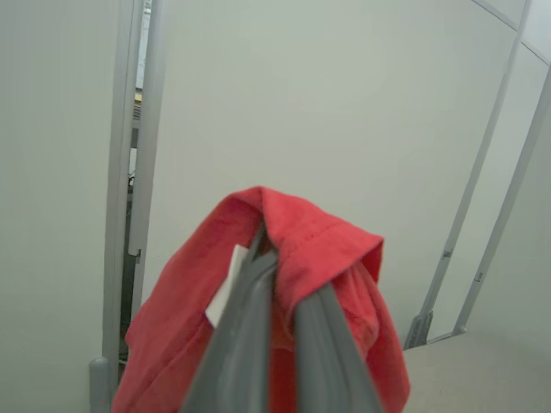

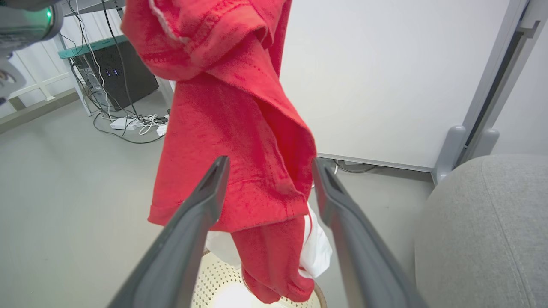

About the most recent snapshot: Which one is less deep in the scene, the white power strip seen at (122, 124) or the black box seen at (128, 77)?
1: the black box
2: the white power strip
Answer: 2
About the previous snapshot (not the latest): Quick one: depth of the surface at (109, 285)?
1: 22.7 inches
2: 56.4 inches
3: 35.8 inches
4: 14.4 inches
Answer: 1
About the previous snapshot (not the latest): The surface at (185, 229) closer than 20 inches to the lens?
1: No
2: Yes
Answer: 1
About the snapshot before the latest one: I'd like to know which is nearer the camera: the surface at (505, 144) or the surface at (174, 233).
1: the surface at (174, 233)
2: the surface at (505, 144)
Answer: 1
